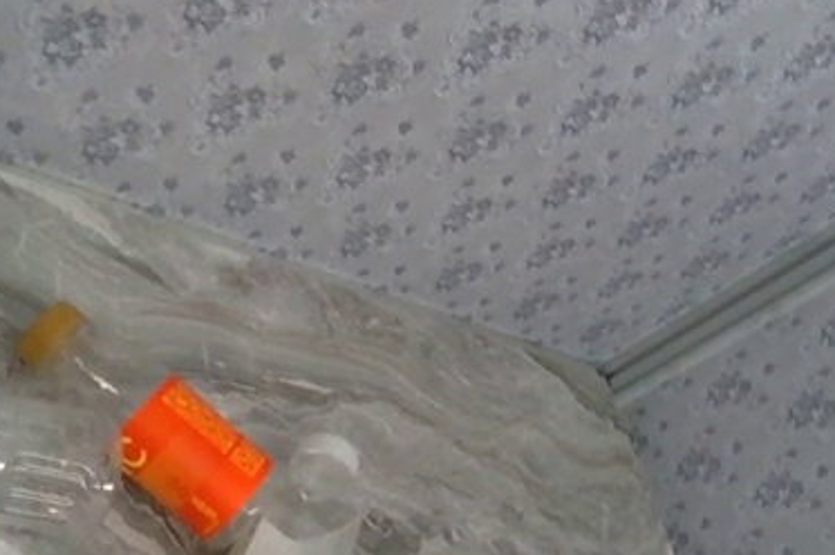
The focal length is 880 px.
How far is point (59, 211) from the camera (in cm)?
57.2
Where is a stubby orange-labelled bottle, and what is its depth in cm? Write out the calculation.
Position in the image: (180, 450)
Edges: (38, 321), (243, 507)
Size in the image = √((243 - 38)² + (507 - 321)²) = 277 px
Physical size ≈ 14.7 cm
Depth = focal length × physical size / size in the image = 880 × 14.7 / 277 = 46.7 cm
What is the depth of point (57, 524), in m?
0.453
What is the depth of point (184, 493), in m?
0.467
